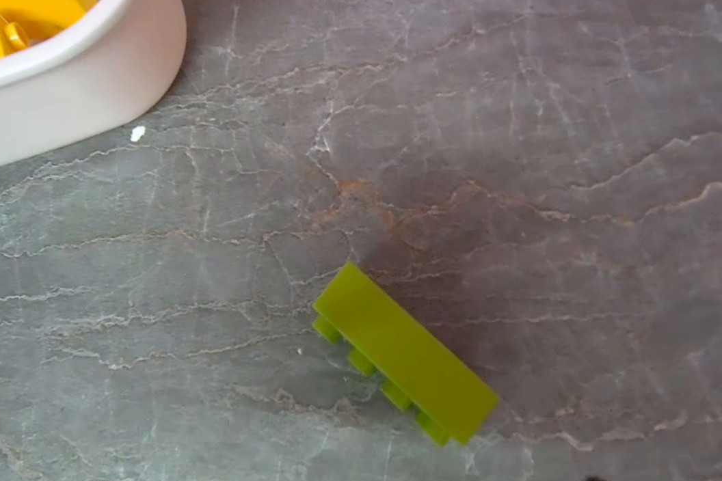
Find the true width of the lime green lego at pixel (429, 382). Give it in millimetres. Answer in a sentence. The lime green lego at pixel (429, 382) has a width of 19 mm.
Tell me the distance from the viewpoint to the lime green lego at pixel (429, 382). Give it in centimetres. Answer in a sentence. The lime green lego at pixel (429, 382) lies at roughly 14.7 cm from the camera.
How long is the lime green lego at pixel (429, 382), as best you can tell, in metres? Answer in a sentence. From one end to the other, the lime green lego at pixel (429, 382) is roughly 0.063 m.
